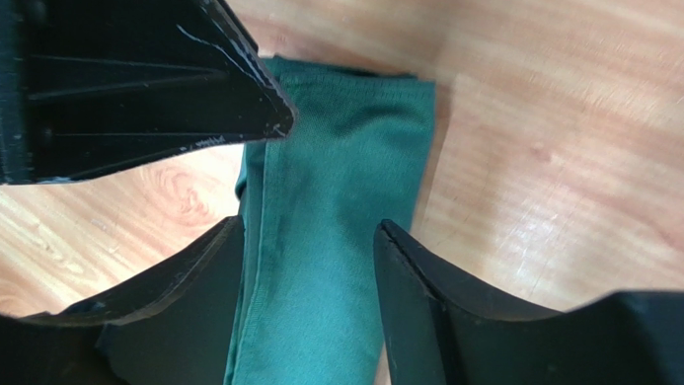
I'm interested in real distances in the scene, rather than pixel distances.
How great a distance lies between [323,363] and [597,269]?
12.9 cm

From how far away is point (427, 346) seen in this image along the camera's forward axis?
3.19 inches

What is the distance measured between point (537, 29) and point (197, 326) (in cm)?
17.5

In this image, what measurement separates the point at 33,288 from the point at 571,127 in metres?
0.35

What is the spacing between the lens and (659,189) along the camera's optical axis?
17.5cm

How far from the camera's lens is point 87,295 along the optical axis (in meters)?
0.27

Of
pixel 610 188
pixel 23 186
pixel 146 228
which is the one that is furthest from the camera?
pixel 23 186

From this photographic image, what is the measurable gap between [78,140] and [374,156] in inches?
4.73

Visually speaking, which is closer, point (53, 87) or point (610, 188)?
point (53, 87)

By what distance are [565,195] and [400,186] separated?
0.222 ft

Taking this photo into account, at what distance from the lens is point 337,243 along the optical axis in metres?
0.20

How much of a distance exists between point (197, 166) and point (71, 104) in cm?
14.0

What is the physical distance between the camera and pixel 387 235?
0.13 metres

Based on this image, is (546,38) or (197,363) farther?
(546,38)

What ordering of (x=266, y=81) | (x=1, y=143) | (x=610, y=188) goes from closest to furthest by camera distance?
(x=1, y=143)
(x=266, y=81)
(x=610, y=188)

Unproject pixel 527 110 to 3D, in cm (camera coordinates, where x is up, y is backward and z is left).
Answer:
(3.5, -18.6, -7.8)

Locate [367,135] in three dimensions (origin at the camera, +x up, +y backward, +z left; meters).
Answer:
(0.025, -0.189, -0.011)

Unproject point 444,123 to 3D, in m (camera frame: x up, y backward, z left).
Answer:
(0.031, -0.196, -0.046)

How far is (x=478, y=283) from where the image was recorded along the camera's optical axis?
0.301 feet

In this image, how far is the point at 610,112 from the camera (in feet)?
0.58

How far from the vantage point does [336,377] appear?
8.30 inches

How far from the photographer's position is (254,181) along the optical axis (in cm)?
19.6

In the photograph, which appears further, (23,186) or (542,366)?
(23,186)
